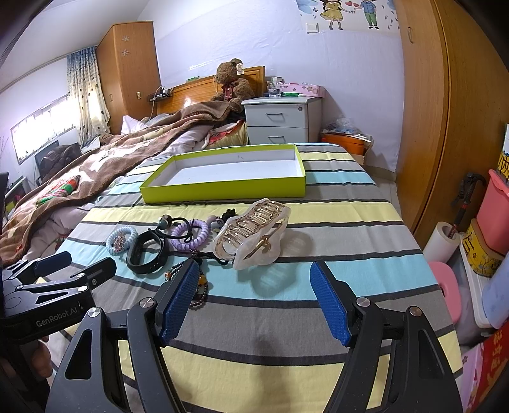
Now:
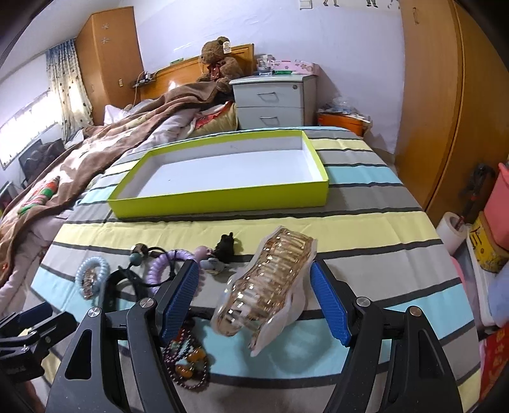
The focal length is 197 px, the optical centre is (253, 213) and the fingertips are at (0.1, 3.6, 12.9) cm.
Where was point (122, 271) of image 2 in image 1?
[151, 231]
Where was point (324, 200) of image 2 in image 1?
[303, 192]
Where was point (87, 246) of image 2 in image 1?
[116, 222]
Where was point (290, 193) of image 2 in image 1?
[278, 186]
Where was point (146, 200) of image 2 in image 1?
[172, 188]
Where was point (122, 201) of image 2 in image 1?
[153, 188]
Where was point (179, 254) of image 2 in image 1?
[196, 222]
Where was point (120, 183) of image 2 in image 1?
[146, 180]
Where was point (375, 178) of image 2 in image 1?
[350, 179]
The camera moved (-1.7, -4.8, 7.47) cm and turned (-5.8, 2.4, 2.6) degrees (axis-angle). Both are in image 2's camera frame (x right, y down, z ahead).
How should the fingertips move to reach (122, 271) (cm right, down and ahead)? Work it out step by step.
Same point in image 1: (151, 231)
Lens distortion: too large to triangulate
Depth ≈ 14.7 cm
Right of the camera ≈ -12.1 cm
Down from the camera ≈ 5.4 cm
From the fingertips = (right, down, depth) - fingertips = (-12.1, 5.4, 14.7) - (0.1, 3.6, 12.9) = (-12.2, 1.8, 1.8) cm
Is that point where the fingertips would close? no
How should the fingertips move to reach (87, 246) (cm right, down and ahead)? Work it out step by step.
Same point in image 1: (116, 222)
Lens distortion: too large to triangulate
Depth ≈ 19.7 cm
Right of the camera ≈ -23.1 cm
Down from the camera ≈ 4.6 cm
From the fingertips = (right, down, depth) - fingertips = (-23.1, 4.6, 19.7) - (0.1, 3.6, 12.9) = (-23.2, 1.0, 6.8) cm
Is that point where the fingertips would close? no
